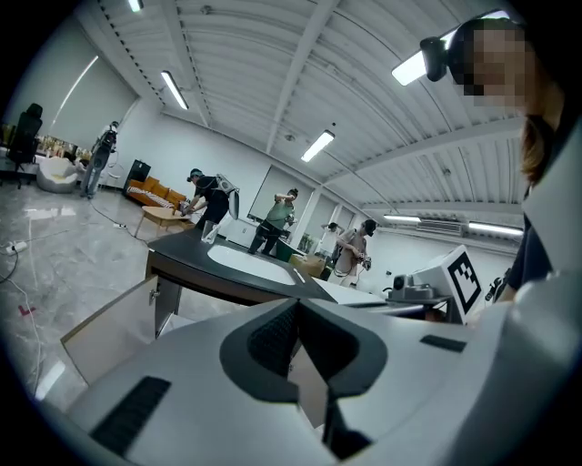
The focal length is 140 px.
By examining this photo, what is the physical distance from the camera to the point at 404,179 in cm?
231.3

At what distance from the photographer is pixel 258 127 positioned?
274.7 cm

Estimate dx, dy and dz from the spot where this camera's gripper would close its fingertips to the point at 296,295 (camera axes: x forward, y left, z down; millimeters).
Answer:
(410, -4, 198)

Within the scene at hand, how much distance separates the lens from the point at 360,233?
1895mm

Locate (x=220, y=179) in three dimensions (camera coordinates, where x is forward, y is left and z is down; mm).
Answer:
(1757, 1030, -752)

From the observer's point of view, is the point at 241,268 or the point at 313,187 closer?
the point at 241,268

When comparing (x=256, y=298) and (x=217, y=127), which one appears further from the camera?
(x=217, y=127)

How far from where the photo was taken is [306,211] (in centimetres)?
436.4

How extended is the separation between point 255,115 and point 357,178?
2860 millimetres

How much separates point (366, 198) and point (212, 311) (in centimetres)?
473.0

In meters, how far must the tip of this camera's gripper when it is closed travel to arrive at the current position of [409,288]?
0.132

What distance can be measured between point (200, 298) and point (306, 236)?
145.14 inches

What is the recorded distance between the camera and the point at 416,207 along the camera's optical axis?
2670 millimetres

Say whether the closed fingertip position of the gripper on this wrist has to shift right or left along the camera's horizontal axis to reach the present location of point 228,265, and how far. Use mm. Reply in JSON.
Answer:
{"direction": "left", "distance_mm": 267}

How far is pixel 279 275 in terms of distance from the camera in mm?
679

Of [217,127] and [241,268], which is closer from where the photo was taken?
[241,268]

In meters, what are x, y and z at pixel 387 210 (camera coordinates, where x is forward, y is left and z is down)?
(3.856, -3.028, -0.695)

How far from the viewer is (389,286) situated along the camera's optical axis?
156.28 inches

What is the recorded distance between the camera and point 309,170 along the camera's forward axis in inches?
153.63

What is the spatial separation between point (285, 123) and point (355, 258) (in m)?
2.831

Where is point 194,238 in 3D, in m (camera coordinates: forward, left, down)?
(0.605, 0.496, 0.028)

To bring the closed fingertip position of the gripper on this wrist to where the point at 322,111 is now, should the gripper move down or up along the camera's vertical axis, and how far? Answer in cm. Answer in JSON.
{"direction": "up", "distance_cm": 197.1}

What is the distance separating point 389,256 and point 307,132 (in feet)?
15.634

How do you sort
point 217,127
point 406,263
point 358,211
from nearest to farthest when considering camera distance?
point 217,127, point 406,263, point 358,211

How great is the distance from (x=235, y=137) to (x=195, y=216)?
7.886 ft

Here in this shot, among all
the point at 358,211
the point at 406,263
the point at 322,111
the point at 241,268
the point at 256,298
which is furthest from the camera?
the point at 358,211

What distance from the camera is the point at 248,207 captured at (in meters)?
3.833
